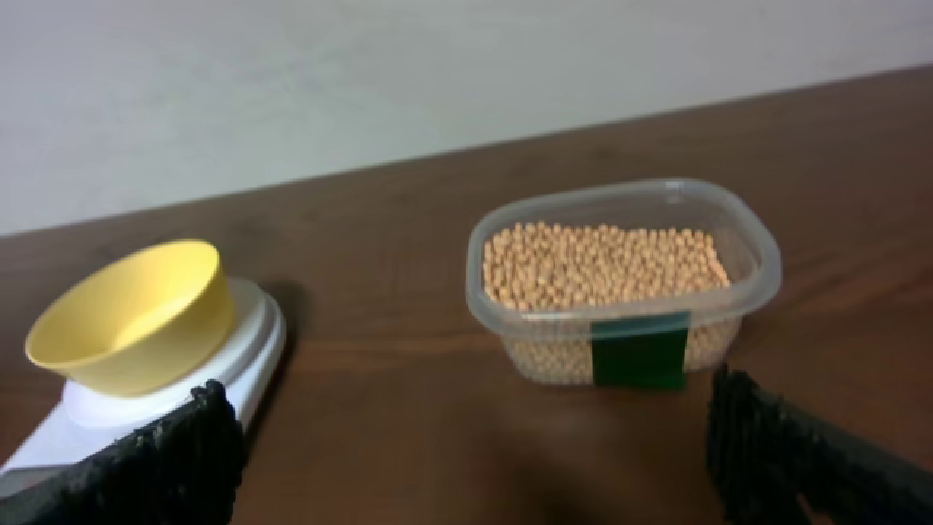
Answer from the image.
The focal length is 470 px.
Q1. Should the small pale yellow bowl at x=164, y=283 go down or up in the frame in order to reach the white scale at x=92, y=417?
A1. down

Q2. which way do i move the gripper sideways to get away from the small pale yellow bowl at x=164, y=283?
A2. right

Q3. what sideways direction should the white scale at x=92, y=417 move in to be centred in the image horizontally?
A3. right

